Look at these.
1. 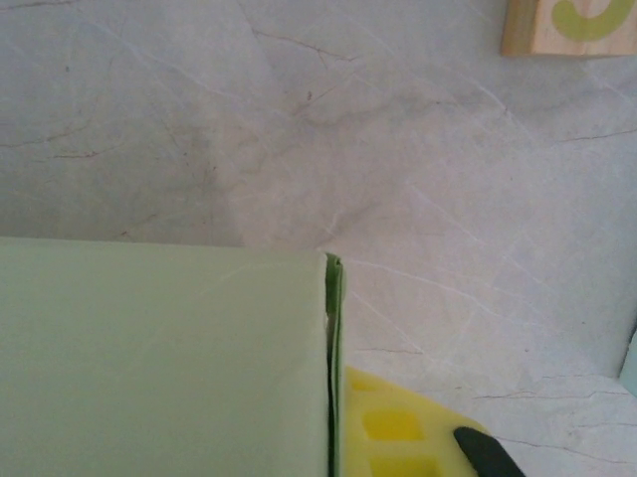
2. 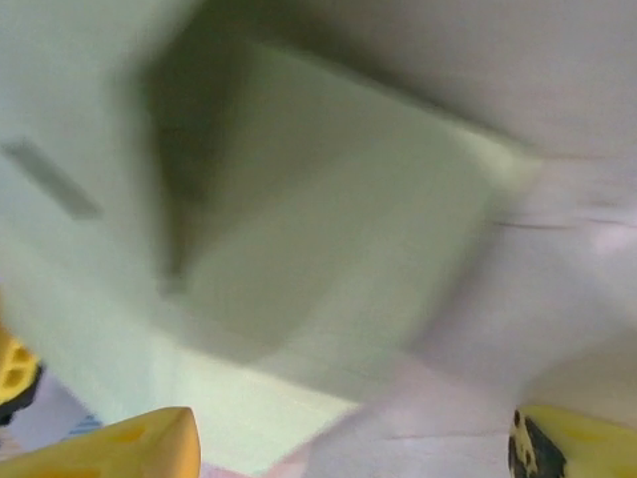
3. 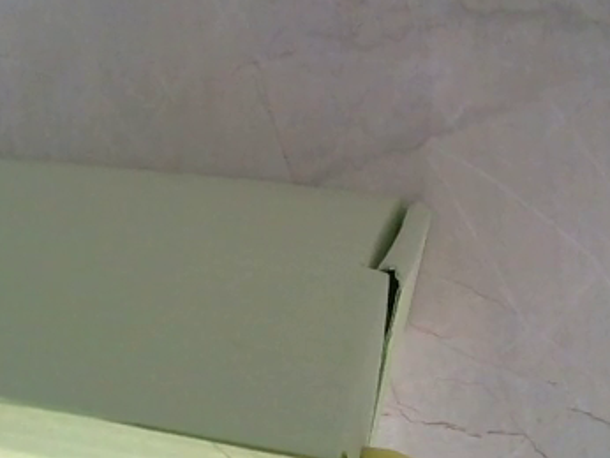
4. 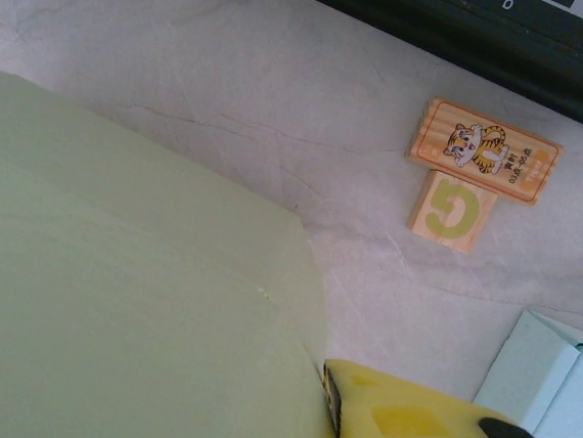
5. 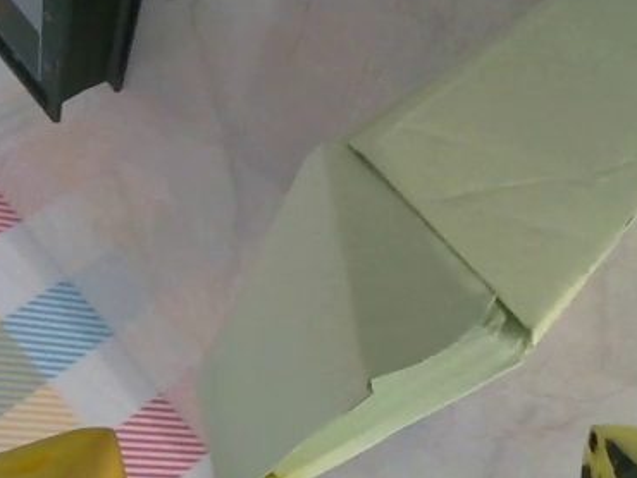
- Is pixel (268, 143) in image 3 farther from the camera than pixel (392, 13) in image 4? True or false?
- true
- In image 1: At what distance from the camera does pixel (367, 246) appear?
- 125 mm
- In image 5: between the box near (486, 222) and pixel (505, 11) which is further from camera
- pixel (505, 11)
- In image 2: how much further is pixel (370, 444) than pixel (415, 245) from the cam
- 67 mm
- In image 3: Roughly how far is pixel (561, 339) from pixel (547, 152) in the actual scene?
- 54 mm
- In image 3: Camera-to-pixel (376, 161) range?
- 205 mm
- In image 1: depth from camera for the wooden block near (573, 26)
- 95 mm
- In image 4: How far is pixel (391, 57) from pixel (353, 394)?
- 167 mm
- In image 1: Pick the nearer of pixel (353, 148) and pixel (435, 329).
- pixel (353, 148)
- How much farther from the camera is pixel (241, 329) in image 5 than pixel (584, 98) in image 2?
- 106 mm
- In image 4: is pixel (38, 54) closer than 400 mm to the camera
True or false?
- true
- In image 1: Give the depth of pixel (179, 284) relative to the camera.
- 74 mm
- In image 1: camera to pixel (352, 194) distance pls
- 119 mm
